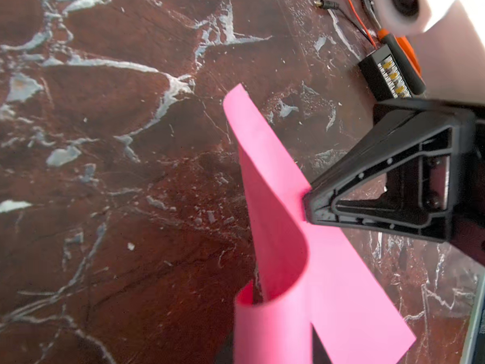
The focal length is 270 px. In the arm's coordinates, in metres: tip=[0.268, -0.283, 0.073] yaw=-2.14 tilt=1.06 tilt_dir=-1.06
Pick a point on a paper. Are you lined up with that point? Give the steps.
Paper: pixel (356, 320)
Going straight down, the gripper lands at: (195, 323)
Error right in the image ≈ 0.070 m
Error up in the image ≈ 0.001 m
Image right, in the arm's axes = (cos(yaw), sin(yaw)) = (cos(-2.14), sin(-2.14)) = (-0.539, -0.842)
Image up, in the arm's axes = (-sin(yaw), cos(yaw)) = (0.842, -0.539)
Move = error right × image right + error up × image up = 0.070 × (-0.539, -0.842) + 0.001 × (0.842, -0.539) = (-0.037, -0.059) m
Target = tip + move = (0.268, -0.283) + (-0.037, -0.059) = (0.231, -0.342) m
Distance to move = √((-0.037)² + (-0.059)²) = 0.070 m
Lined up (within 0.02 m)? 0.070 ≥ 0.02, so no
